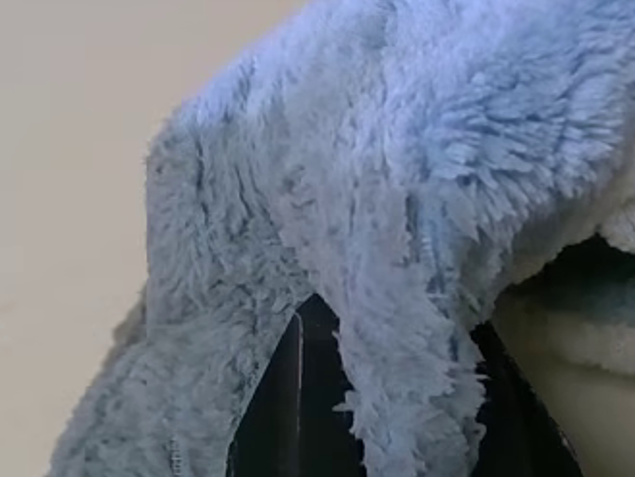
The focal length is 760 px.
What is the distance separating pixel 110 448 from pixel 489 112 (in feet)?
0.264

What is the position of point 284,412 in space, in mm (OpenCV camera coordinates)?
(-4, 21, 89)

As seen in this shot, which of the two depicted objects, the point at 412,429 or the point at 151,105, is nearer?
the point at 412,429

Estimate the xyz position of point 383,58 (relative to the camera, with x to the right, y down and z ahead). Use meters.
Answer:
(0.009, -0.025, 0.109)

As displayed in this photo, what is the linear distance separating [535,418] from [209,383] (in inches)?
2.18

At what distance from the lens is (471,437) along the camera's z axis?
82 mm

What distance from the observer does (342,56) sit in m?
0.113

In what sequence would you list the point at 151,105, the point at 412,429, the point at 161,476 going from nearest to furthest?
the point at 412,429, the point at 161,476, the point at 151,105

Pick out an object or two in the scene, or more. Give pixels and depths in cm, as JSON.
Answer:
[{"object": "rag", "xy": [446, 165], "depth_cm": 9.4}]

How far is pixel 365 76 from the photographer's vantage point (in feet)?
0.354

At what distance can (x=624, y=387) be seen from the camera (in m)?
0.139

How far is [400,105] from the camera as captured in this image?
0.332ft

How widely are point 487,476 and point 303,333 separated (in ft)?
0.102

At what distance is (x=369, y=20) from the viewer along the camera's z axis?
0.115 meters

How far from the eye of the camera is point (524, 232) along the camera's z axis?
9.8 cm

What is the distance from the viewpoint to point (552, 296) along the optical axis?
0.425ft

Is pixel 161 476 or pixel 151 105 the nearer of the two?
pixel 161 476
